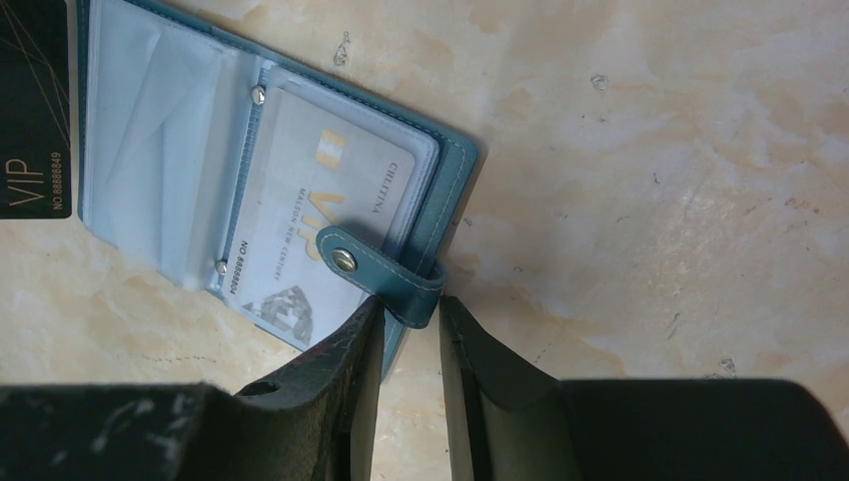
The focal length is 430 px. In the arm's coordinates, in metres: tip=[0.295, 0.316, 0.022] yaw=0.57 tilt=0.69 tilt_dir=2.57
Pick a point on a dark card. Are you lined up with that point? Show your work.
Dark card: at (33, 19)
Going straight down, the gripper lands at: (413, 302)
Gap right in the picture ≈ -0.134 m
Gap up in the picture ≈ 0.094 m
Picture right, in the arm's axes = (cos(yaw), sin(yaw)) = (cos(0.57), sin(0.57)) = (0.842, 0.540)
Picture up, in the arm's axes = (-sin(yaw), cos(yaw)) = (-0.540, 0.842)
Move = gap right × picture right + gap up × picture up = -0.134 × (0.842, 0.540) + 0.094 × (-0.540, 0.842) = (-0.164, 0.007) m
Target = tip + move = (0.295, 0.316) + (-0.164, 0.007) = (0.131, 0.323) m
Distance to move = √((-0.164)² + 0.007²) = 0.164 m
Lined up (within 0.02 m)? 0.164 ≥ 0.02, so no
